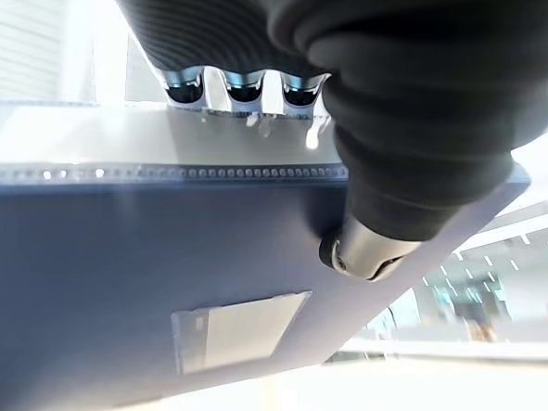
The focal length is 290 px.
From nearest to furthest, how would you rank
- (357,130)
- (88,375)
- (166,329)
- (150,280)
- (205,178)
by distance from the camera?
(357,130), (205,178), (150,280), (166,329), (88,375)

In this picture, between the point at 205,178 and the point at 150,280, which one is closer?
the point at 205,178

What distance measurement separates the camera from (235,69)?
9.5 cm

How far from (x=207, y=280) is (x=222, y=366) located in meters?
0.14

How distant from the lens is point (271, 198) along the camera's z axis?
0.10m

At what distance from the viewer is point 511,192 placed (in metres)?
0.14

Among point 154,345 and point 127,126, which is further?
point 154,345

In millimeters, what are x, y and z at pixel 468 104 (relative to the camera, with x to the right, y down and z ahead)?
(34, -17, 52)

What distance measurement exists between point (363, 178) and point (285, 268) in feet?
0.22

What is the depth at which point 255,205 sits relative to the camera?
0.10m

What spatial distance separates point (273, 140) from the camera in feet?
0.37

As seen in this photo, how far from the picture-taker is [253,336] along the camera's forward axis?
188 millimetres

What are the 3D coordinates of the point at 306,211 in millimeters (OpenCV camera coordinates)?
(12, 2, 107)

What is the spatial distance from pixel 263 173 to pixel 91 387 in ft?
0.66

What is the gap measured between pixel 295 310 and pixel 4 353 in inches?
5.75

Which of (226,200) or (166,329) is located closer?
(226,200)

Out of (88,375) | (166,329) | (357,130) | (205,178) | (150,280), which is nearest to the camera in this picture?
(357,130)

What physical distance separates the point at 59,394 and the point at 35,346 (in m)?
0.08

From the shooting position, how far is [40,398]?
17.8 cm

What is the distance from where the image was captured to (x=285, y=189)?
0.10m

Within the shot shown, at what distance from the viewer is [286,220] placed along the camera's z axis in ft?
0.35

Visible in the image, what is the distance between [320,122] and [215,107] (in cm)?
4.7

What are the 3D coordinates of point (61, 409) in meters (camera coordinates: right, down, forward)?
(-0.157, 0.150, 0.202)
